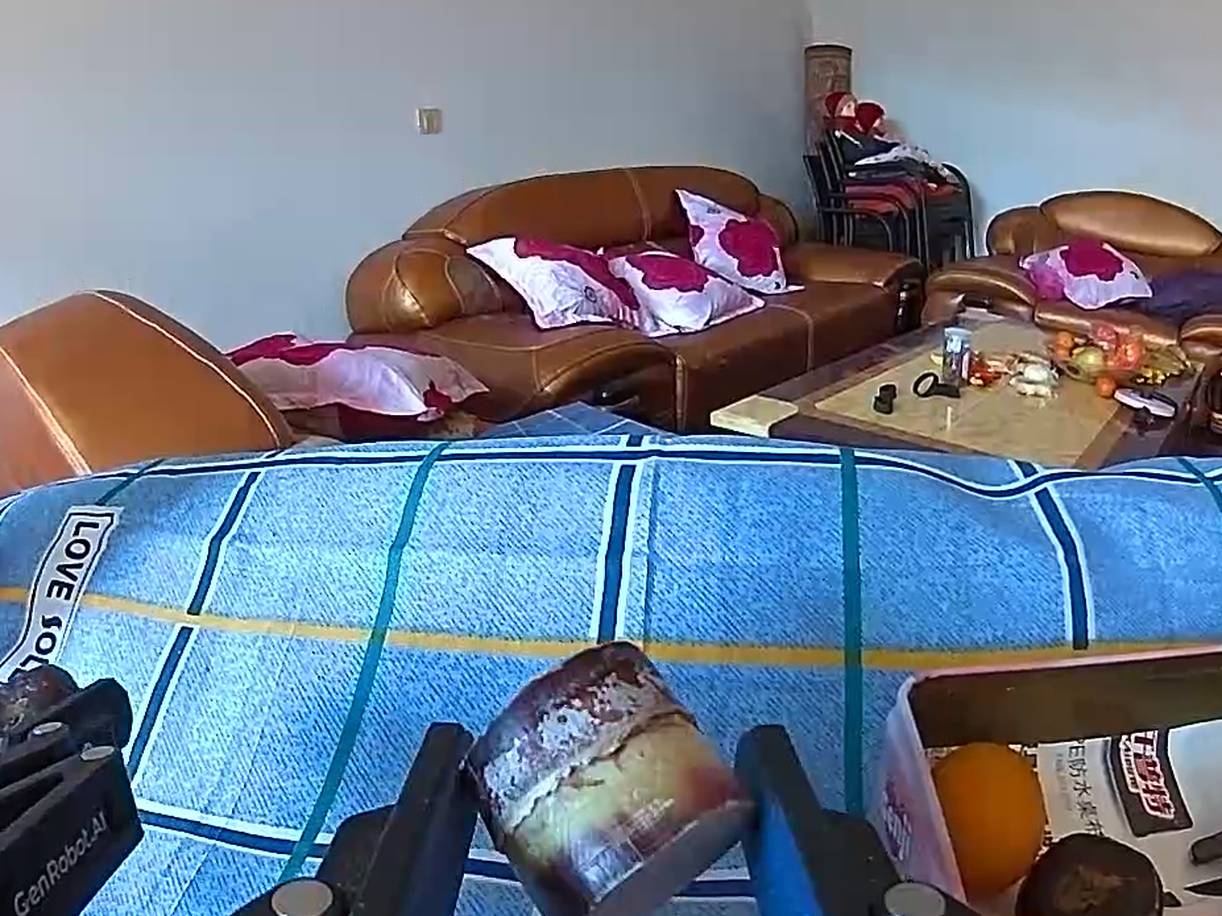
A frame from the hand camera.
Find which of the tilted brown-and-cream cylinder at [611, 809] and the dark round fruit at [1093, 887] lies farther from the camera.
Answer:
dark round fruit
